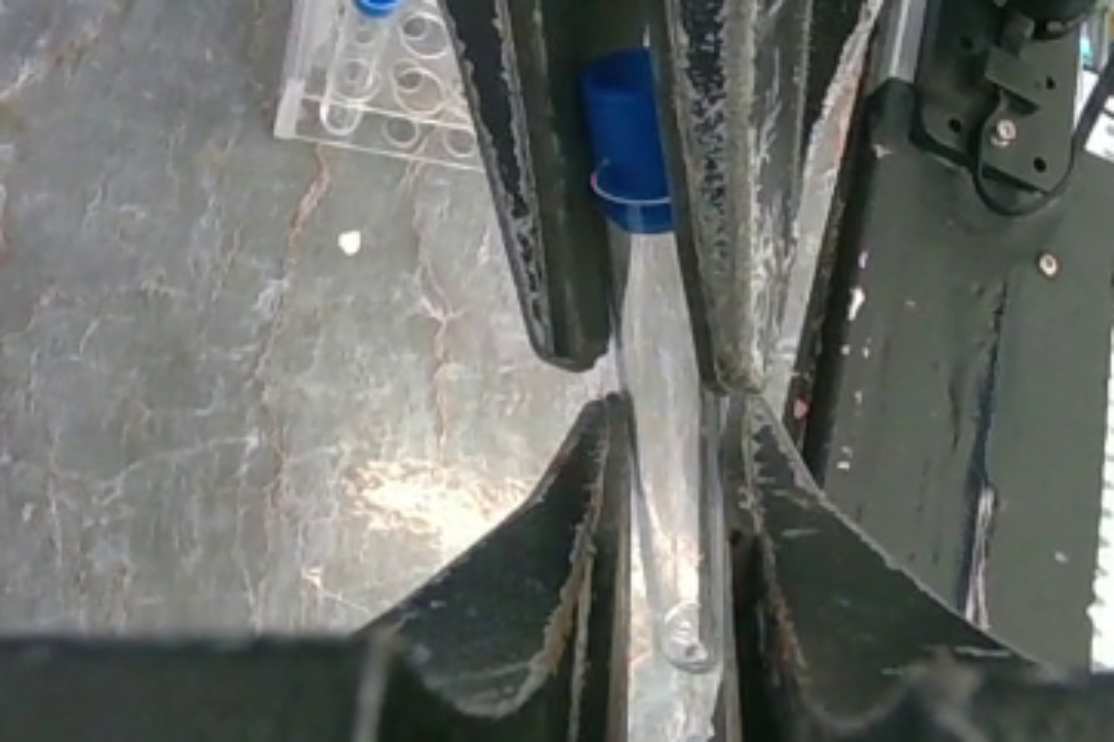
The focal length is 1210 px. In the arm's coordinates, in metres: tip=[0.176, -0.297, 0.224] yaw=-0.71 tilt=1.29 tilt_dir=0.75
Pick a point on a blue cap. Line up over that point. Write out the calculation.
Blue cap: at (626, 137)
Spot straight below the gripper: (681, 423)
Gap right in the image ≈ -0.019 m
Gap up in the image ≈ 0.019 m
Image right, in the arm's axes = (cos(yaw), sin(yaw)) = (cos(-0.71), sin(-0.71)) = (0.758, -0.652)
Image up, in the arm's axes = (-sin(yaw), cos(yaw)) = (0.652, 0.758)
Move = gap right · image right + gap up · image up = -0.019 · (0.758, -0.652) + 0.019 · (0.652, 0.758) = (-0.002, 0.027) m
Target = tip + move = (0.176, -0.297) + (-0.002, 0.027) = (0.174, -0.270) m
Length of the move = √((-0.002)² + 0.027²) = 0.027 m
Lined up before moving (within 0.02 m)? 0.027 ≥ 0.02, so no
